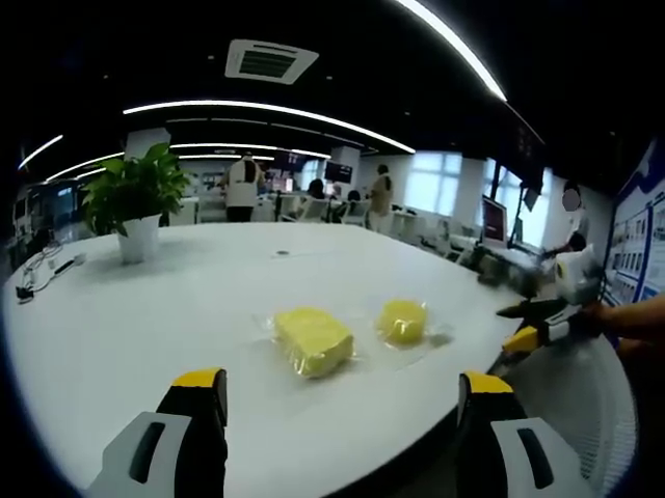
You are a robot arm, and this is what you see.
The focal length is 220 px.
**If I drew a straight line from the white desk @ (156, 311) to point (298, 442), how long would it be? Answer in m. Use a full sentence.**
Taking depth into account, the white desk @ (156, 311) and point (298, 442) are 0.316 metres apart.

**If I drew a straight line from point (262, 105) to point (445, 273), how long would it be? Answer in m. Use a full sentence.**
Taking depth into account, point (262, 105) and point (445, 273) are 4.011 metres apart.

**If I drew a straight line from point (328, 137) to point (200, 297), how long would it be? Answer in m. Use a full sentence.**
Taking depth into account, point (328, 137) and point (200, 297) are 5.893 metres apart.

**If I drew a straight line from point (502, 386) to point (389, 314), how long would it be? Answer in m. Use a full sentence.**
Taking depth into account, point (502, 386) and point (389, 314) are 0.259 metres apart.

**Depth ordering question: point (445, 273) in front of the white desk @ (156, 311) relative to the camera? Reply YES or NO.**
NO

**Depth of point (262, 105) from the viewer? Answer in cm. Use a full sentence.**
The distance between the lens and point (262, 105) is 281.2 centimetres.

